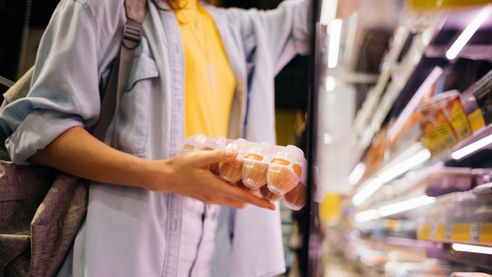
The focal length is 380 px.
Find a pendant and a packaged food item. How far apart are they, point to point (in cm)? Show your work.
Pendant: pixel (212, 77), depth ~ 72.2 cm
Packaged food item: pixel (261, 168), depth ~ 52.1 cm
Difference in the image plane ~ 17.9 cm
Depth difference = 72.2 - 52.1 = 20.1 cm
Distance = sqrt(difference in the image plane**2 + depth difference**2) = sqrt(17.9**2 + 20.1**2) = 26.9 cm
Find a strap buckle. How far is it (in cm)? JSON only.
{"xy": [132, 34], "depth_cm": 65.0}
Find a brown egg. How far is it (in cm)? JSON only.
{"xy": [254, 171], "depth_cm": 52.7}
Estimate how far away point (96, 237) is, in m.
0.587
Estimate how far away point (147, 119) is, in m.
0.649
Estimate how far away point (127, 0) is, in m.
0.651
